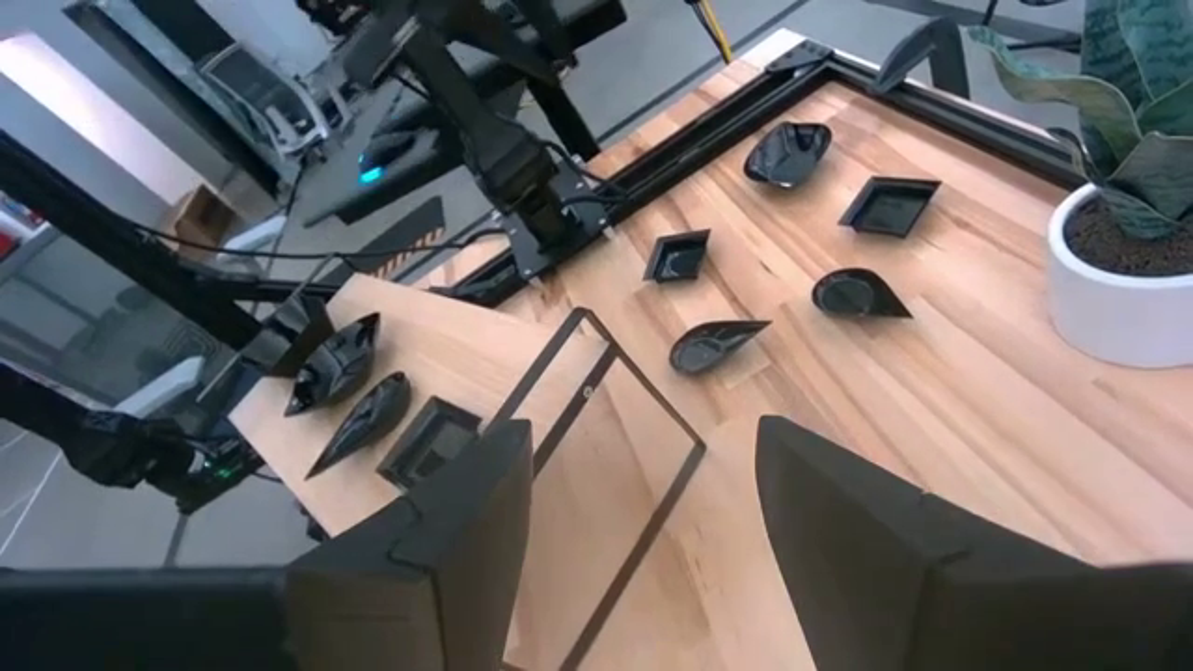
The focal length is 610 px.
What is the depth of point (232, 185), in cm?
462.1
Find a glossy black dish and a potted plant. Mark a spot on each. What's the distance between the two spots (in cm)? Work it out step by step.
Glossy black dish: at (379, 412), depth ~ 43.2 cm
Potted plant: at (1121, 226), depth ~ 33.1 cm
Difference across the image ~ 46.0 cm
Depth difference = 43.2 - 33.1 = 10.1 cm
Distance = sqrt(difference across the image**2 + depth difference**2) = sqrt(46.0**2 + 10.1**2) = 47.1 cm
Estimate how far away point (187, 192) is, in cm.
463.8
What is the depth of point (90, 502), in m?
3.136
